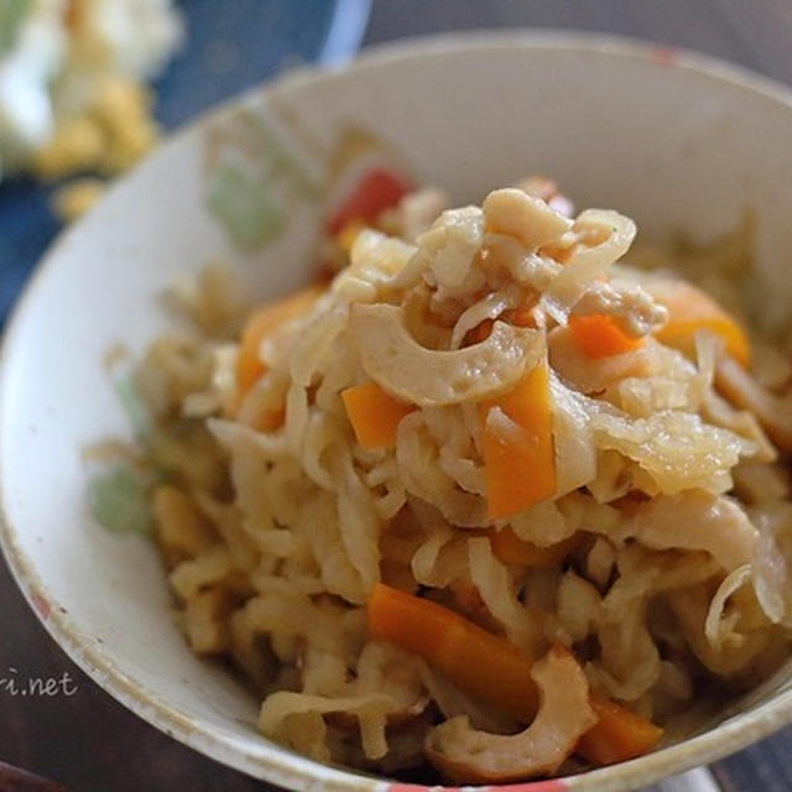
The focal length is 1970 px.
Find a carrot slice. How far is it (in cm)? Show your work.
Location: (496, 670)
Opposite edges: (370, 600), (645, 751)
Apparent span = sqrt((645 - 370)^2 + (751 - 600)^2) = 314 px
True span ≈ 4.2 cm
Distance = focal length * true span / apparent span = 1970 * 4.2 / 314 = 26.4 cm
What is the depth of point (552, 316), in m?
0.266
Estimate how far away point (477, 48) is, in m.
0.338
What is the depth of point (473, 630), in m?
0.264
